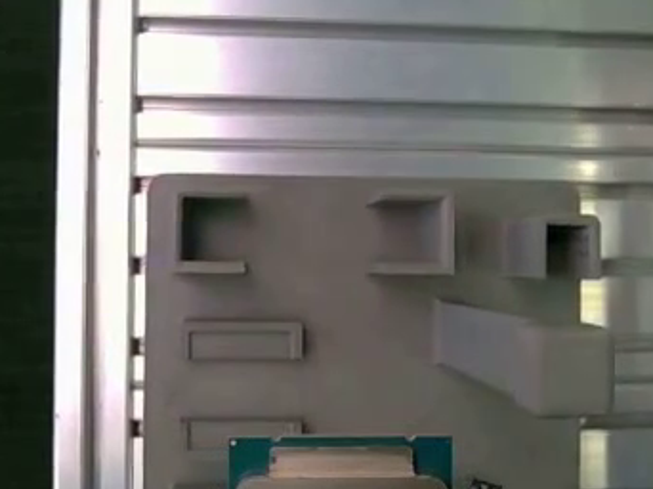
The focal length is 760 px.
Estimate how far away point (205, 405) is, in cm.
36.5
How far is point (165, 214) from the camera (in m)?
0.368
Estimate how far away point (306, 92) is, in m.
0.383
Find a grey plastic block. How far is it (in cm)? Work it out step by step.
Location: (552, 365)
Edges: (515, 399), (528, 320)
Apparent size = √((528 - 515)² + (399 - 320)²) = 80 px
Real size ≈ 2.7 cm
Distance = focal length × real size / apparent size = 760 × 2.7 / 80 = 25.6 cm
